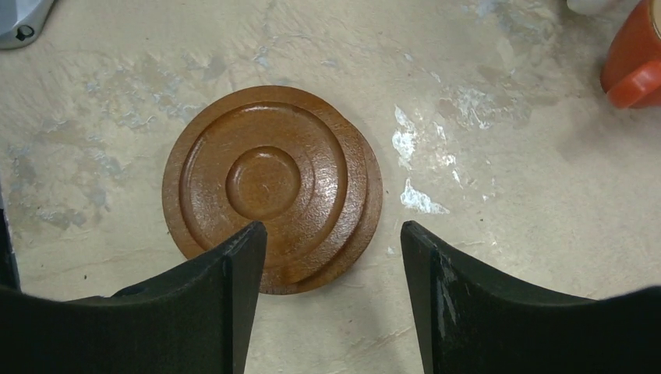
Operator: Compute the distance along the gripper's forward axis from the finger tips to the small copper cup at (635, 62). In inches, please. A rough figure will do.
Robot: 3 inches
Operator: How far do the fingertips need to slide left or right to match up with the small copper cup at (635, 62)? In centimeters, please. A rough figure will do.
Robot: 15 centimeters to the right
